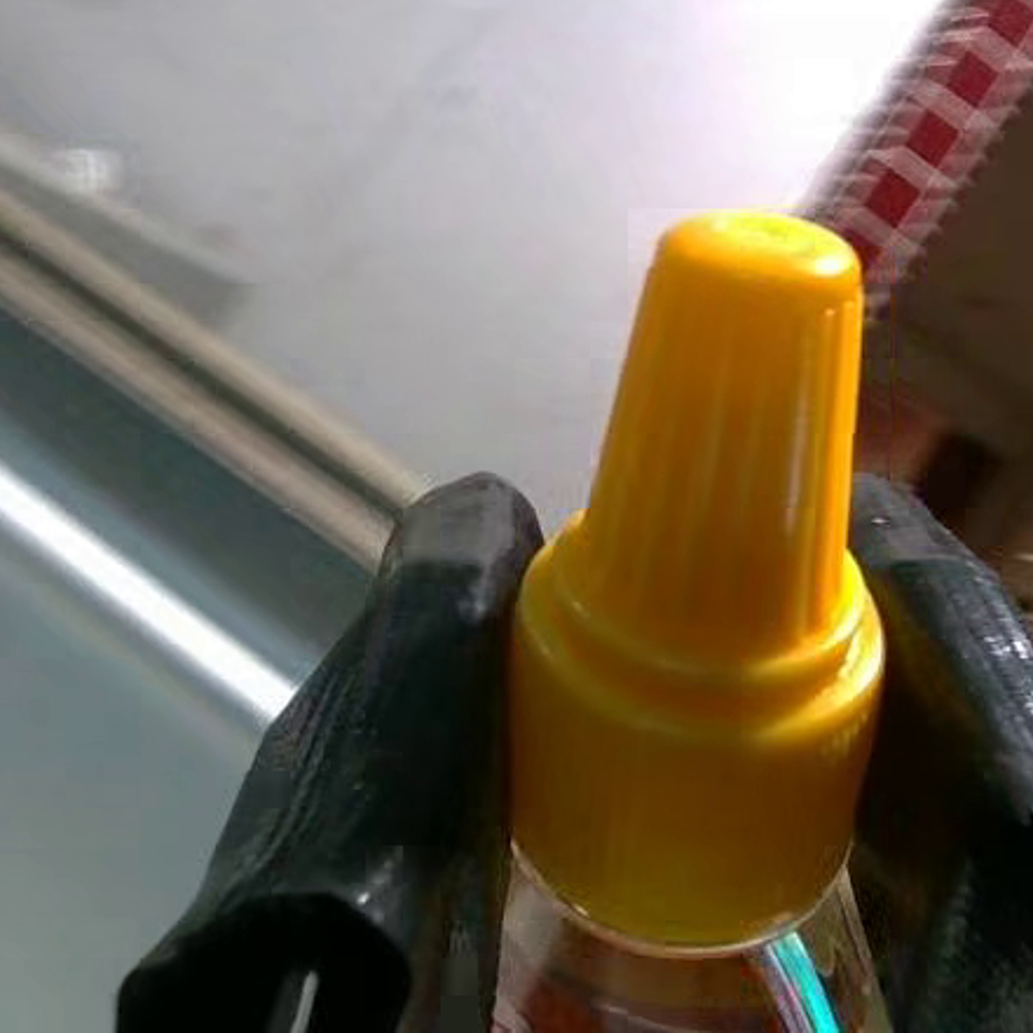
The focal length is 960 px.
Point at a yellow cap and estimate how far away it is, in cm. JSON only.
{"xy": [696, 640], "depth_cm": 6.3}
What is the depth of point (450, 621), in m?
0.067
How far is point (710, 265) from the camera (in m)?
0.061
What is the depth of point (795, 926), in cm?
7.4
